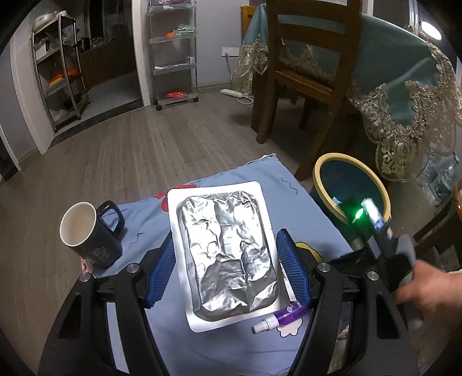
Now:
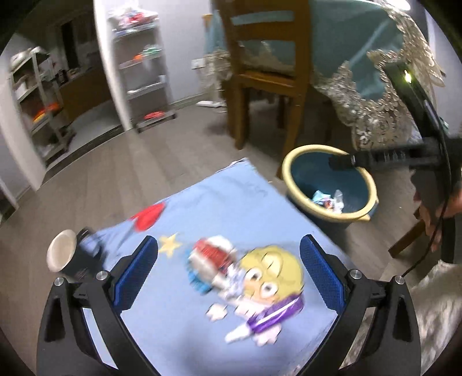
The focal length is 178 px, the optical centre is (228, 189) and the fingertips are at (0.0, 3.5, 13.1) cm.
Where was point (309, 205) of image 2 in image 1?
[336, 210]
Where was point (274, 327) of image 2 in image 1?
[296, 320]
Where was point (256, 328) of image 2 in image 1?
[281, 319]
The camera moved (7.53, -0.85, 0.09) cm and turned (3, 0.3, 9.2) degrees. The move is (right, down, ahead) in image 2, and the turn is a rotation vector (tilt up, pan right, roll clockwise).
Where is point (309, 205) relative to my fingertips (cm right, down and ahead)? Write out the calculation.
Match in image 1: (336, 210)
Lens distortion: too large to triangulate
Depth ≈ 33.3 cm
Right of the camera ≈ 16.2 cm
Down from the camera ≈ 3.3 cm
From the fingertips = (right, down, depth) − fingertips = (16.2, 3.3, 33.3) − (0.0, 3.5, 13.1) = (16.2, -0.2, 20.2) cm
Would closing now pinch that exact spot? no
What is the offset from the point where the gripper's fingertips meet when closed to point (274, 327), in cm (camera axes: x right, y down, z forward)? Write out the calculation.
Match in image 1: (296, 320)
Lens distortion: too large to triangulate
Depth ≈ 21.0 cm
Right of the camera ≈ 7.1 cm
Down from the camera ≈ 21.6 cm
From the fingertips = (right, down, depth) − fingertips = (7.1, 21.6, 21.0) − (0.0, 3.5, 13.1) = (7.1, 18.1, 7.9) cm
Would closing now pinch that exact spot? no
